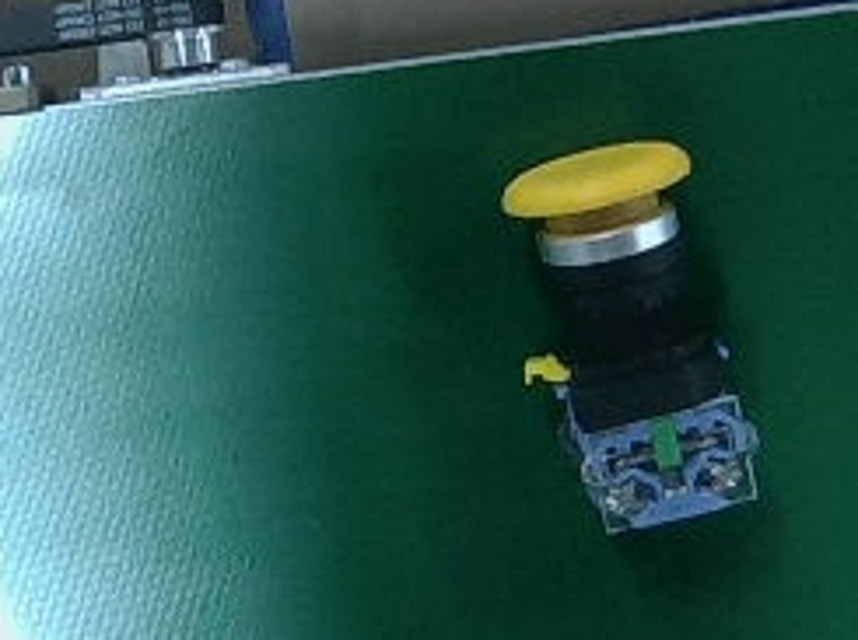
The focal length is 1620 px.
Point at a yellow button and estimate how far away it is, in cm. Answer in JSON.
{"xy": [579, 183], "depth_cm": 35.0}
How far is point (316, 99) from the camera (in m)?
0.361
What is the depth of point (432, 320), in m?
0.367
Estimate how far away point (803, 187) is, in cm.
35.7
